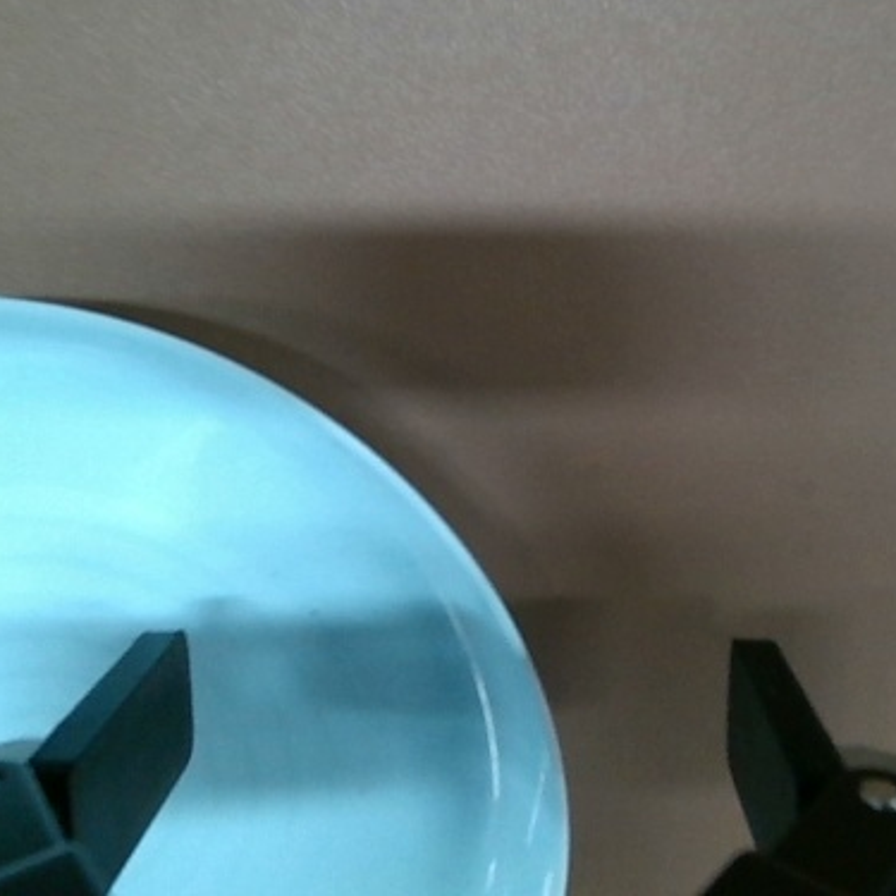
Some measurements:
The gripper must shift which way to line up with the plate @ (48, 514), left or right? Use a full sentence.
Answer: From the hand's current position, the plate @ (48, 514) is to the left.
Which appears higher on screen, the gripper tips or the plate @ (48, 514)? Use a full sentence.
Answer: The plate @ (48, 514) is higher in the photo.
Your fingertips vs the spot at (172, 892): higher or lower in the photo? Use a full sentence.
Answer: In the photo, the fingertips appear higher than the spot at (172, 892).
